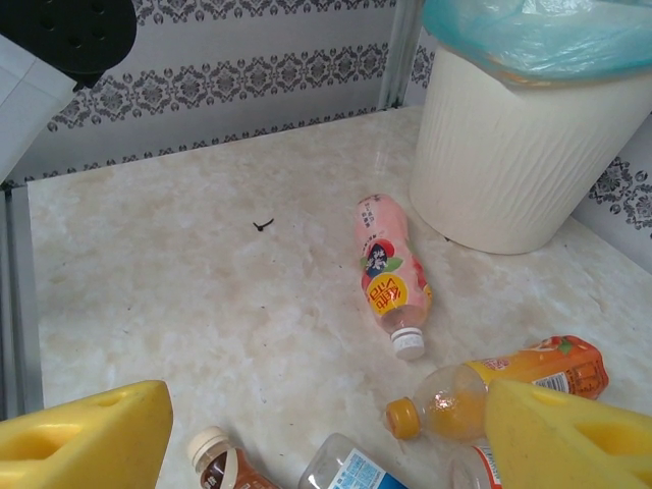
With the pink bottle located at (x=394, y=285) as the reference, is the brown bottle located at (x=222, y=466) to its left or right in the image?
left
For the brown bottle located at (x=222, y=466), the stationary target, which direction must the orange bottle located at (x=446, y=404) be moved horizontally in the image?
left
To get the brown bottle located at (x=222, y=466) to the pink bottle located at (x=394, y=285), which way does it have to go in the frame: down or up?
up
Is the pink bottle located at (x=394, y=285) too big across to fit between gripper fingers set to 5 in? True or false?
false
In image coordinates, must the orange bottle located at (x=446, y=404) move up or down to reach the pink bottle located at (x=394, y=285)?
up
